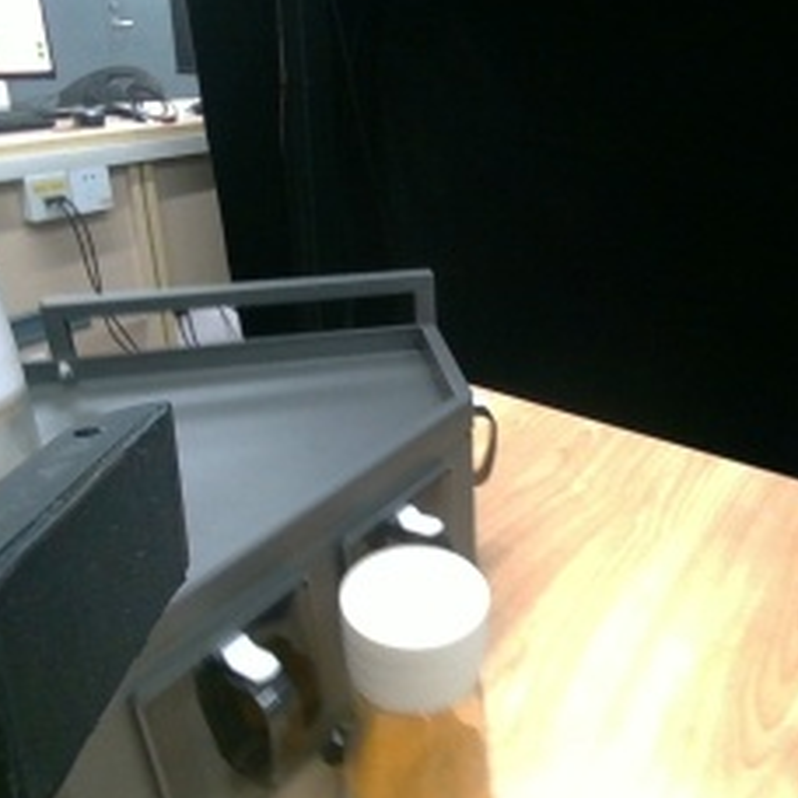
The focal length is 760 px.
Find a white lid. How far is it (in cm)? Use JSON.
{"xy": [411, 593], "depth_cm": 26.5}
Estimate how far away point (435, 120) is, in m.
1.327
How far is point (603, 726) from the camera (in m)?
0.372
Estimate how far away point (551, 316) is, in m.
1.290
